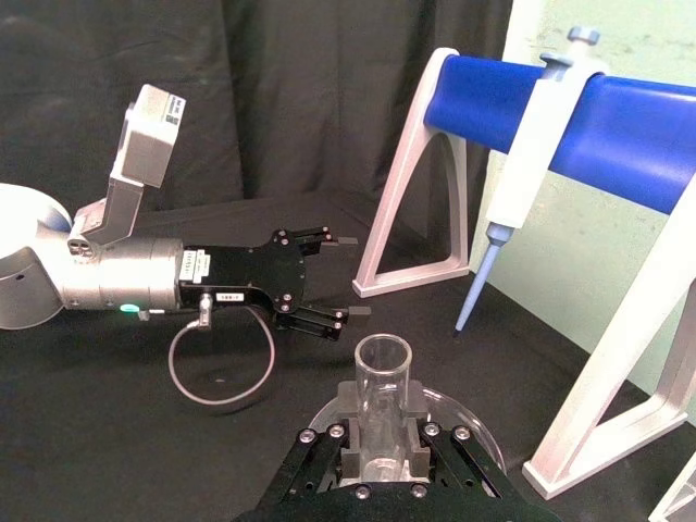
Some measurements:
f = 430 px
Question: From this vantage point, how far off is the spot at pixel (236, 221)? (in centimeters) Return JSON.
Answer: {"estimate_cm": 69.1}

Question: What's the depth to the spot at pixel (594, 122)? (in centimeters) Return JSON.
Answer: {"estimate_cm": 28.7}

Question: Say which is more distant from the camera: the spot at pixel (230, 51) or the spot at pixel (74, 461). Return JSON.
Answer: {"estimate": "spot at pixel (230, 51)"}

